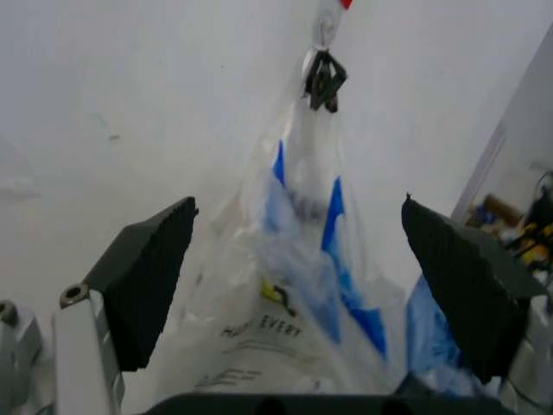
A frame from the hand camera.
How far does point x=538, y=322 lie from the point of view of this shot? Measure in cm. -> About 6.8 cm
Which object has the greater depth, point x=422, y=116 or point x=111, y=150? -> Point x=422, y=116
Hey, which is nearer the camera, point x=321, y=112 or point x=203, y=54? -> Point x=203, y=54
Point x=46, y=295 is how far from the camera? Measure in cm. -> About 36.0 cm
